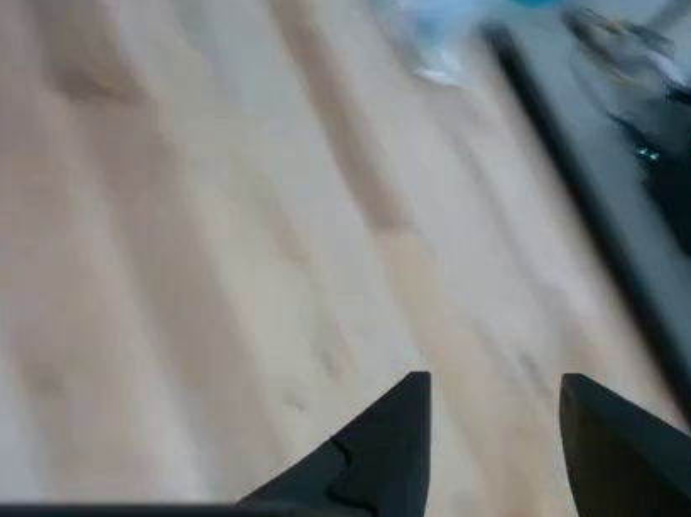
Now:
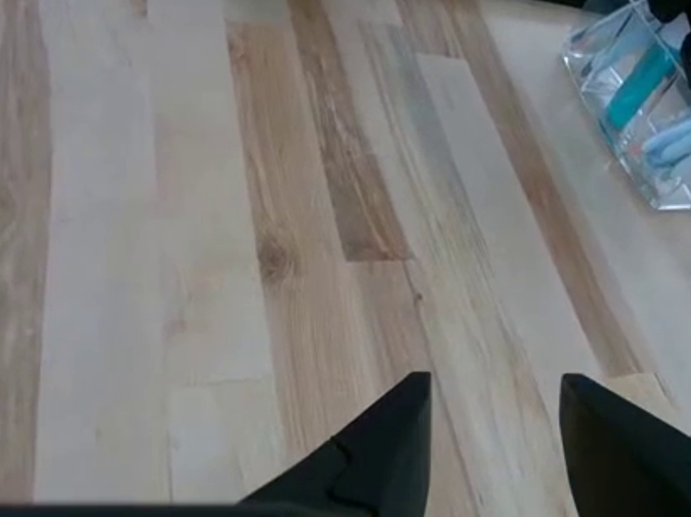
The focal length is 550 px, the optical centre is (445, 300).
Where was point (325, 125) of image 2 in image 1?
out of view
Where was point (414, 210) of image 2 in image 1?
[147, 45]
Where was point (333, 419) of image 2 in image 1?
[52, 279]
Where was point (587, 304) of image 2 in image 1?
[352, 165]
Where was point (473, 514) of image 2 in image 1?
[235, 369]
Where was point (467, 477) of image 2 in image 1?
[226, 334]
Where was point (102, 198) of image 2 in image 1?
out of view
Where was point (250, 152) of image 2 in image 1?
out of view
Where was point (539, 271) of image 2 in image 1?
[301, 128]
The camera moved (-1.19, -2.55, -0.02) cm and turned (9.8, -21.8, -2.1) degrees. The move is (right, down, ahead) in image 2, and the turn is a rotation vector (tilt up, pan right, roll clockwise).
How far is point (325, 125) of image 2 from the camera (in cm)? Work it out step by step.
Same point in image 1: out of view, so can't triangulate
Estimated depth ~ 33.5 cm
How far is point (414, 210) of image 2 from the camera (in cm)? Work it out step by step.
Same point in image 1: (147, 45)
Lens distortion: small
Corrected for the turn = (147, 45) rotated by (-9.8, 21.8, 2.1) degrees = (396, 168)
Disparity in y = 168 - 210 = -42 px
Pixels from centre = 168 - 300 = -132 px
Depth = (focal length * move down - pixels from centre * move ahead) / disparity = (550 * (-2.55) - (-132) * (-0.02)) / (-42) = (-1402.5 - 2.64) / (-42) = -1405.14 / (-42) = 33.5 cm
